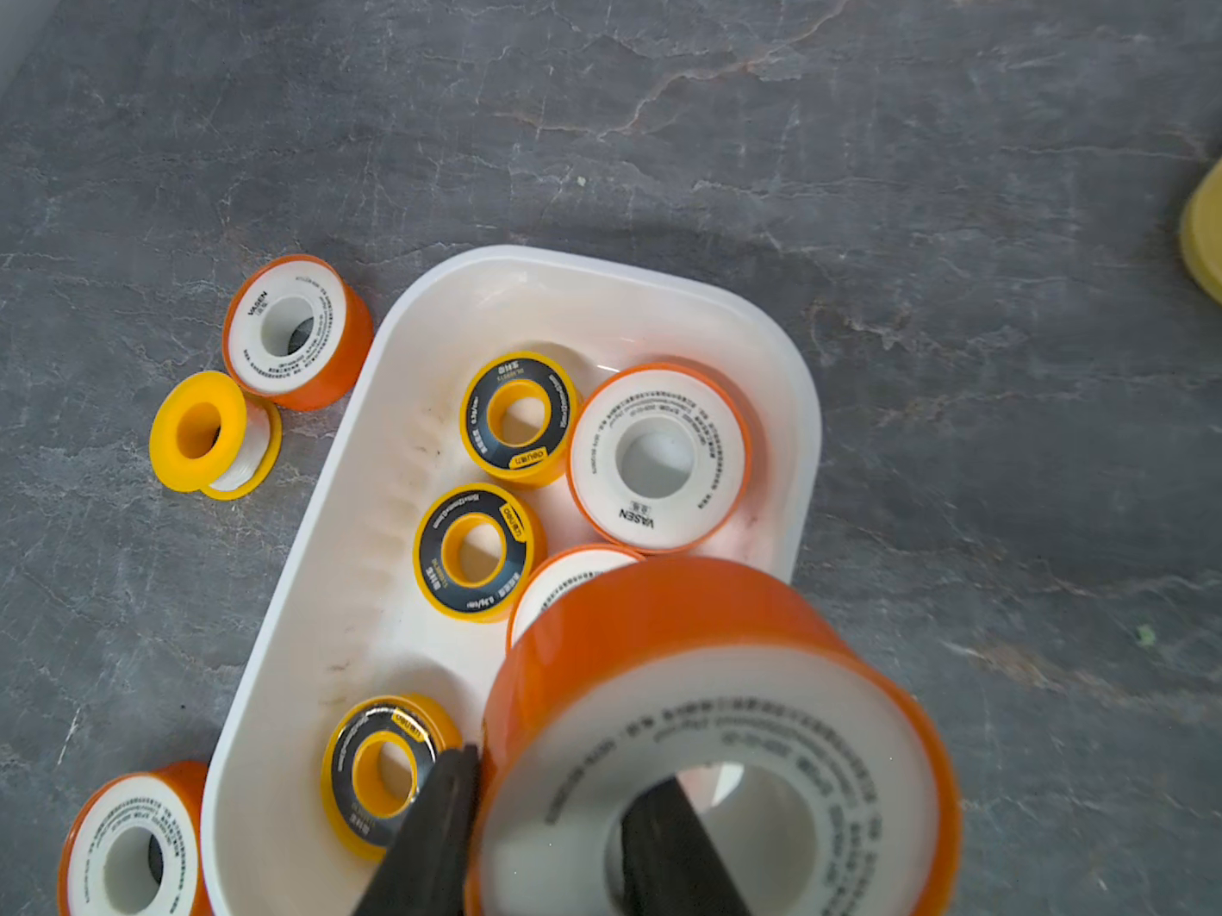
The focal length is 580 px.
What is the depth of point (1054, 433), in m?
0.222
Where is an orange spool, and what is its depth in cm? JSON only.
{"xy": [298, 330], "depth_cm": 31.3}
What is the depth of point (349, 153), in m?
0.336
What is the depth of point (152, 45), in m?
0.402
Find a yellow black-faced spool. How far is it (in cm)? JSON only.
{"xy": [407, 721], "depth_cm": 23.0}
